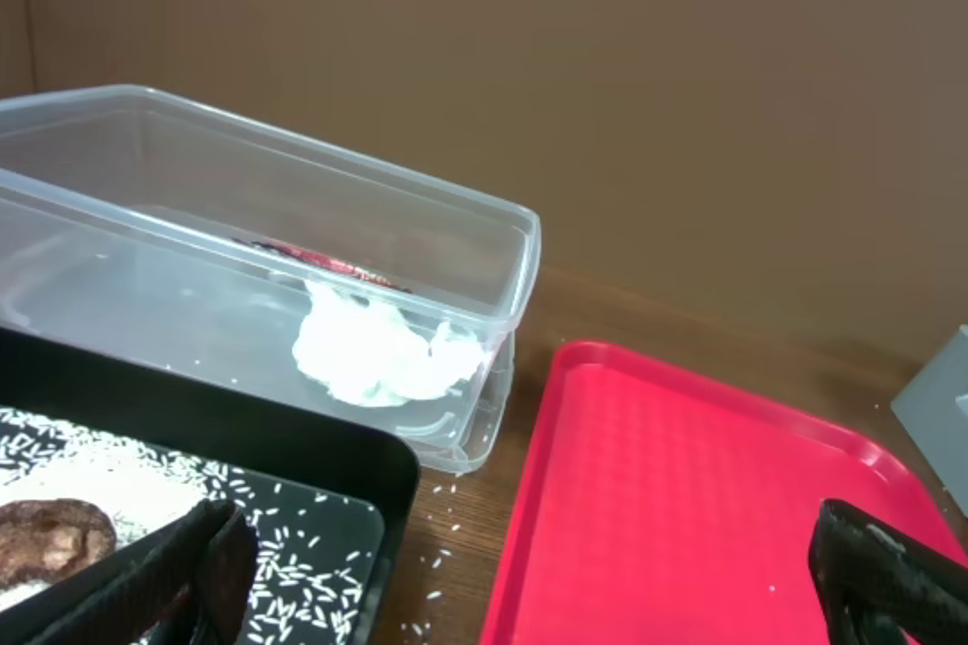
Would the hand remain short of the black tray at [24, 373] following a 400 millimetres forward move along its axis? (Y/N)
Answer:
N.
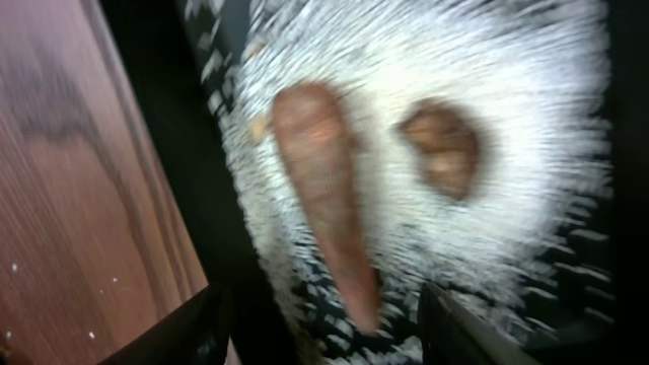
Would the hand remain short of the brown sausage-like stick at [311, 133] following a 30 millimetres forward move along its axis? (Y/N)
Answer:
Y.
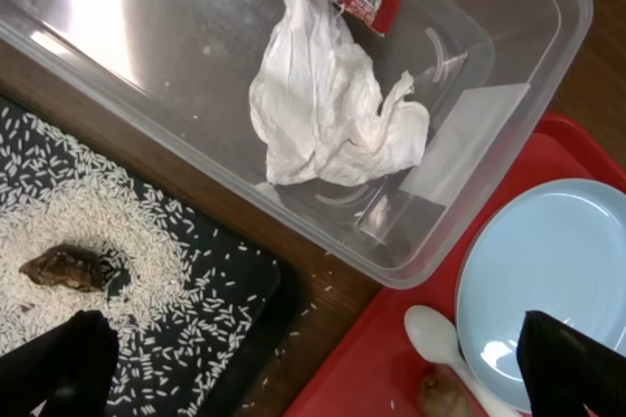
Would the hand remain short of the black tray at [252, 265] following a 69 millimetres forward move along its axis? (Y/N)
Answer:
Y.
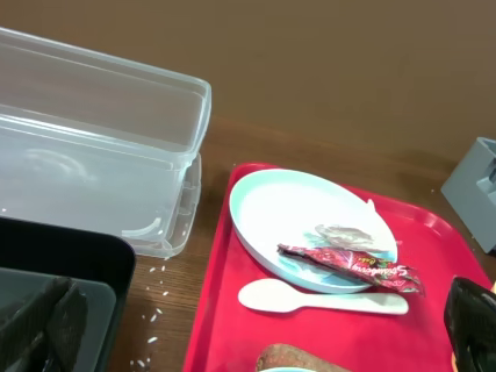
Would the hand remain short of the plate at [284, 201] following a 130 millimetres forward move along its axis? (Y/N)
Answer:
Y.
